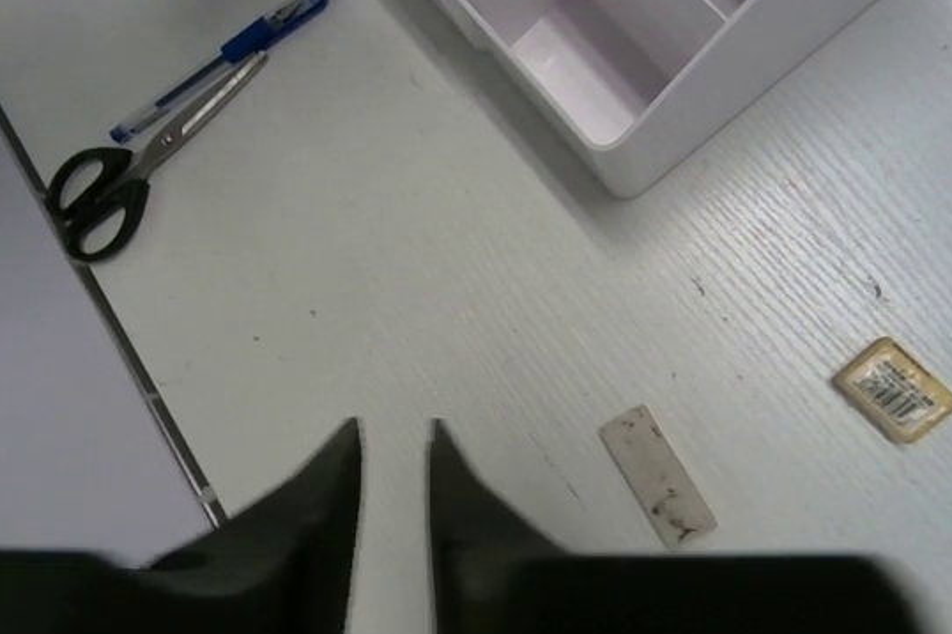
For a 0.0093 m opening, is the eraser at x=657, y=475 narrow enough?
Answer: no
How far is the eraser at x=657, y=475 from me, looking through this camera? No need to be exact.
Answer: about 0.28 m
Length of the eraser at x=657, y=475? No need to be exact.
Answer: about 0.05 m
